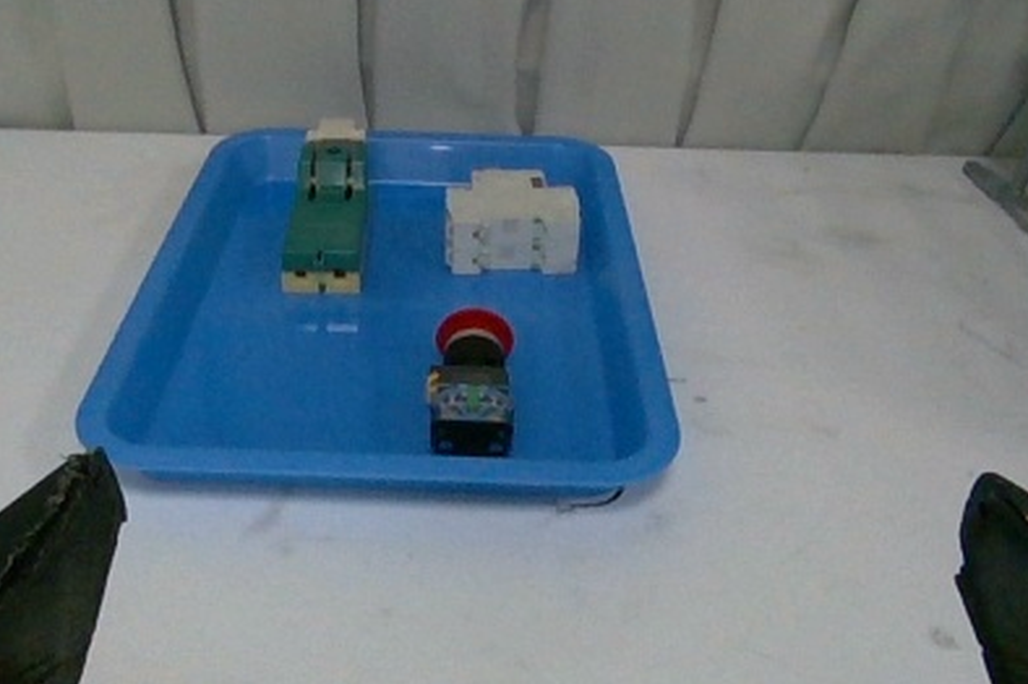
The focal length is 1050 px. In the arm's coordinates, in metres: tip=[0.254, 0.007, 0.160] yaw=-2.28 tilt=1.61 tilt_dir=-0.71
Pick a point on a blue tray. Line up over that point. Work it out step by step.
Blue tray: pixel (225, 390)
Where the gripper would land: below the image
Gap right in the image ≈ -0.104 m
Gap up in the image ≈ 0.344 m
Image right, in the arm's axes = (cos(yaw), sin(yaw)) = (cos(-2.28), sin(-2.28)) = (-0.651, -0.759)
Image up, in the arm's axes = (-sin(yaw), cos(yaw)) = (0.759, -0.651)
Move = gap right · image right + gap up · image up = -0.104 · (-0.651, -0.759) + 0.344 · (0.759, -0.651) = (0.329, -0.145) m
Goal = tip + move = (0.254, 0.007) + (0.329, -0.145) = (0.583, -0.138) m
Length of the move = √(0.329² + (-0.145)²) = 0.360 m
Lined up to begin with (within 0.02 m)? 0.360 ≥ 0.02, so no
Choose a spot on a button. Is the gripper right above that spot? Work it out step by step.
Button: pixel (476, 377)
Where the gripper would land: below the image
Gap right in the image ≈ 0.018 m
Gap up in the image ≈ 0.312 m
Image right, in the arm's axes = (cos(yaw), sin(yaw)) = (cos(-2.28), sin(-2.28)) = (-0.651, -0.759)
Image up, in the arm's axes = (-sin(yaw), cos(yaw)) = (0.759, -0.651)
Move = gap right · image right + gap up · image up = 0.018 · (-0.651, -0.759) + 0.312 · (0.759, -0.651) = (0.225, -0.217) m
Goal = tip + move = (0.254, 0.007) + (0.225, -0.217) = (0.479, -0.210) m
Length of the move = √(0.225² + (-0.217)²) = 0.313 m
Lined up (within 0.02 m)? 0.313 ≥ 0.02, so no
